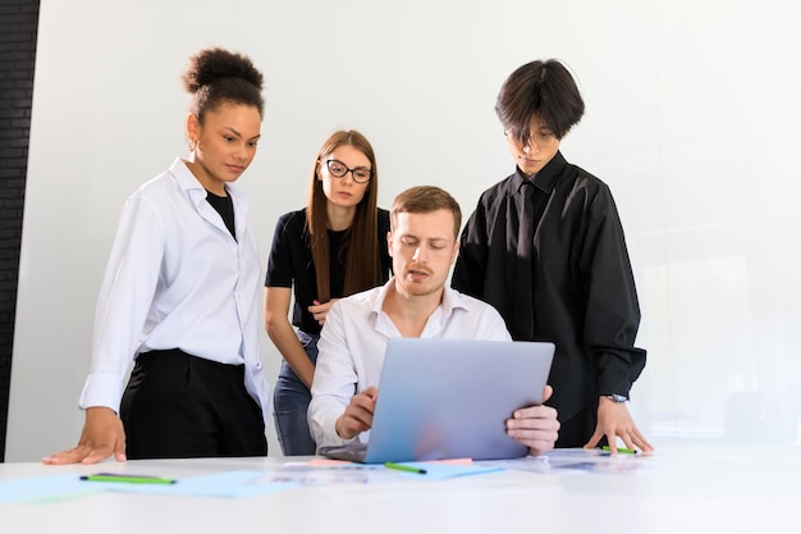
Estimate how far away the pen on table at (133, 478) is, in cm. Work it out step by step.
Opposite edges: (79, 476), (176, 481)
Actual size across the view ≈ 11.8 cm
Size in the image = √((176 − 79)² + (481 − 476)²) = 97 px
Focal length ≈ 820 px
Distance from the camera = focal length × actual size / size in the image = 820 × 11.8 / 97 = 99.8 cm
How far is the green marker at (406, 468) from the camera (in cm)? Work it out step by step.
Opposite edges: (384, 464), (427, 472)
Actual size across the view ≈ 6.4 cm
Size in the image = √((427 − 384)² + (472 − 464)²) = 44 px
Distance from the camera = focal length × actual size / size in the image = 820 × 6.4 / 44 = 119.3 cm
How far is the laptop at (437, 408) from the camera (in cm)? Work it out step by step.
Opposite edges: (319, 449), (525, 455)
Actual size across the view ≈ 34.1 cm
Size in the image = √((525 − 319)² + (455 − 449)²) = 206 px
Distance from the camera = focal length × actual size / size in the image = 820 × 34.1 / 206 = 135.7 cm
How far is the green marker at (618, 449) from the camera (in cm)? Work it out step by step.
Opposite edges: (601, 448), (637, 452)
Actual size across the view ≈ 7.5 cm
Size in the image = √((637 − 601)² + (452 − 448)²) = 36 px
Distance from the camera = focal length × actual size / size in the image = 820 × 7.5 / 36 = 170.8 cm
